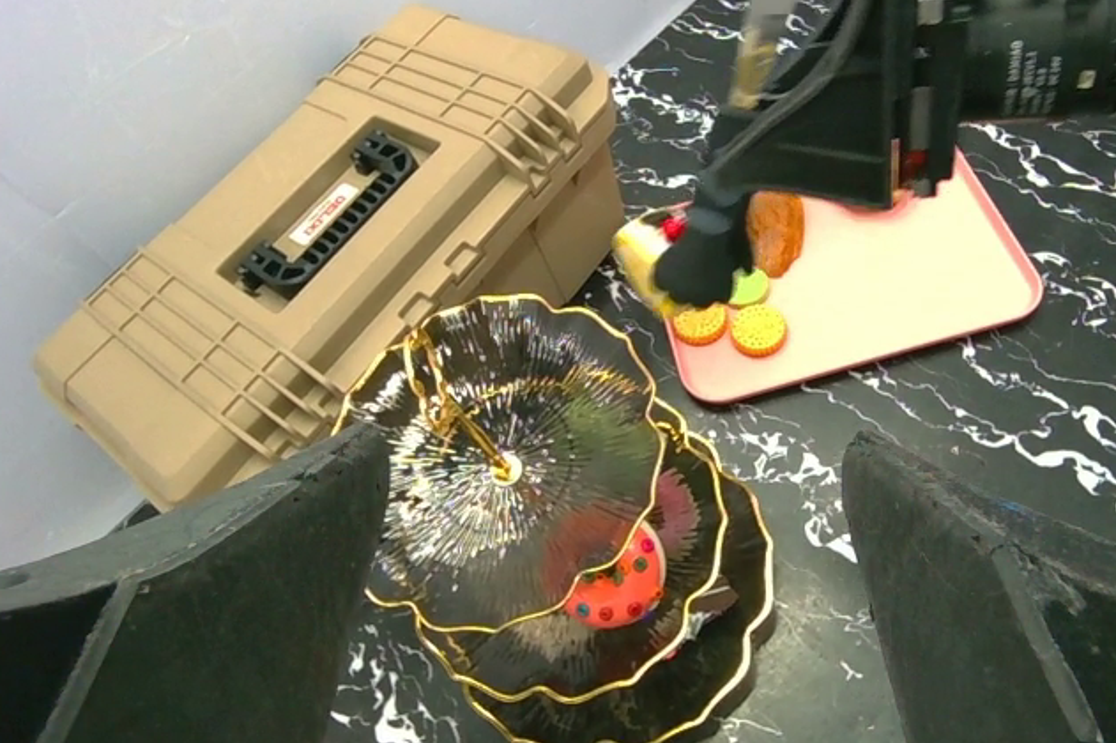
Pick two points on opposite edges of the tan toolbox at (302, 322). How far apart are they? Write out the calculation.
Physical size ≈ 42.2 cm
Edge pixels: (135, 478), (584, 60)
Apparent size = √((584 − 135)² + (478 − 60)²) = 613 px
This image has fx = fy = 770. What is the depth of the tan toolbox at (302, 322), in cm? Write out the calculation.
Depth = focal length × physical size ÷ apparent size = 770 × 42.2 ÷ 613 = 53.0 cm
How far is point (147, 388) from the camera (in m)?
0.496
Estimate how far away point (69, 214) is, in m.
0.591
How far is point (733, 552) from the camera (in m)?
0.541
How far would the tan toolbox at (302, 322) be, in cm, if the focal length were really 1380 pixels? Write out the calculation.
Depth = focal length × physical size ÷ apparent size = 1380 × 42.2 ÷ 613 = 95.0 cm
